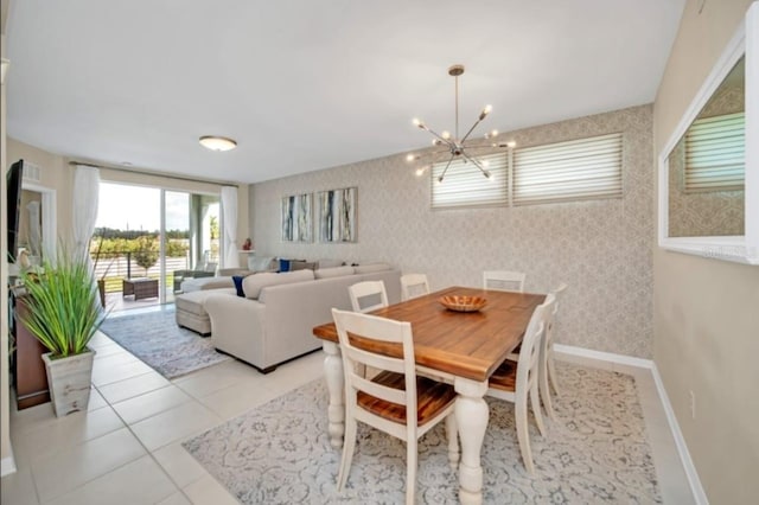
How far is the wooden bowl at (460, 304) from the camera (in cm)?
220.1
